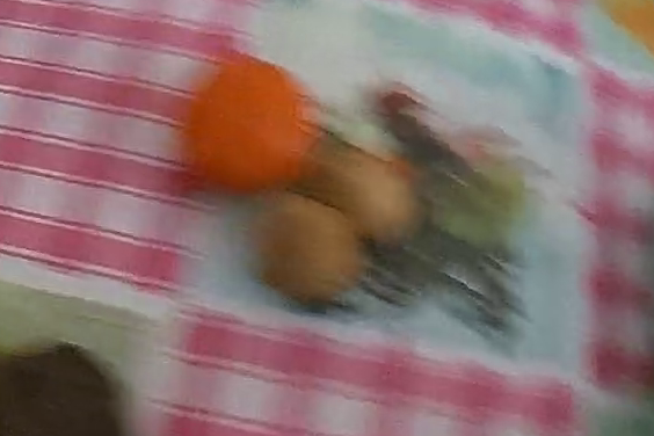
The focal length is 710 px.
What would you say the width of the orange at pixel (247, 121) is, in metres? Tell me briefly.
Looks like 0.036 m.

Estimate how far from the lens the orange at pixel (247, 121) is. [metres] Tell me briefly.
The camera is 0.184 m from the orange at pixel (247, 121).

